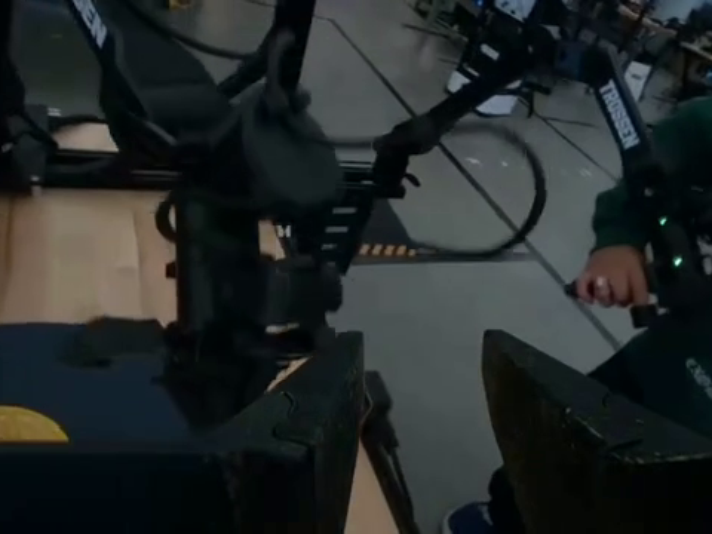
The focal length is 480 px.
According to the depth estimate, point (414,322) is 202.9 cm from the camera.
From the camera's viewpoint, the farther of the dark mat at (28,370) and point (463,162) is point (463,162).
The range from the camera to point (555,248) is 285.1 cm.
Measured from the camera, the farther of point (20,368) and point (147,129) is point (20,368).
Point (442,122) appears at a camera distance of 82.3 cm.
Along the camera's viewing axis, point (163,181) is 75.0 cm out.
